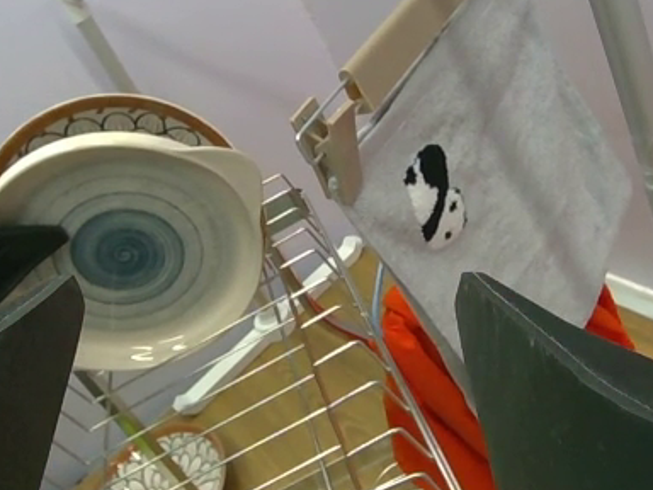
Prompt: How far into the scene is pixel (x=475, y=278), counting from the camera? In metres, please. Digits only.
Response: 0.14

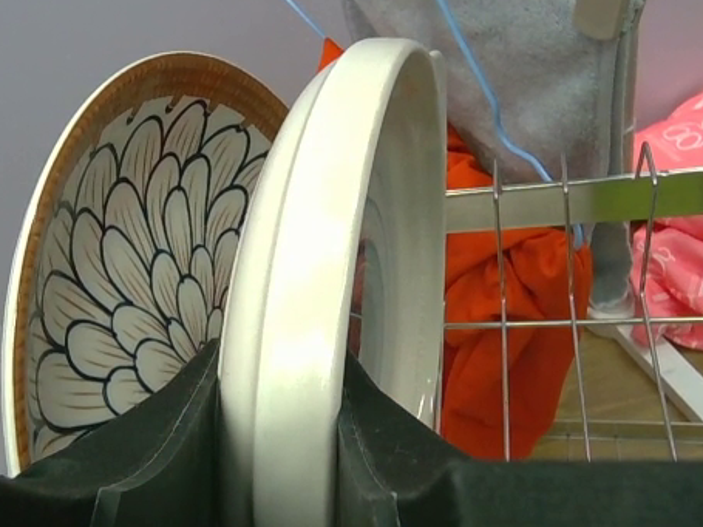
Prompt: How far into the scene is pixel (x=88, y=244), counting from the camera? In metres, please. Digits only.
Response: 0.16

